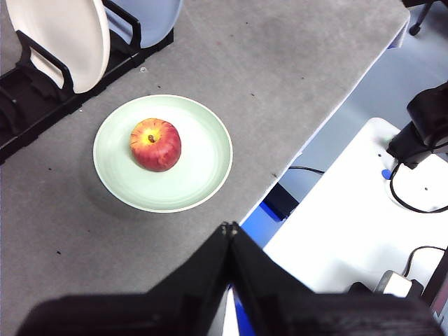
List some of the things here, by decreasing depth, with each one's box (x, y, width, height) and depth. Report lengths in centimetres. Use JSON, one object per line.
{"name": "white plate", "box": [106, 0, 77, 48], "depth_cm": 52.9}
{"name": "black dish rack", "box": [0, 0, 174, 164], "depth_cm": 49.0}
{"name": "light green plate", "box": [93, 94, 139, 119], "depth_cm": 48.7}
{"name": "white plate", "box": [6, 0, 104, 93], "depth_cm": 46.2}
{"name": "red apple", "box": [130, 118, 51, 54], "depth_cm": 42.7}

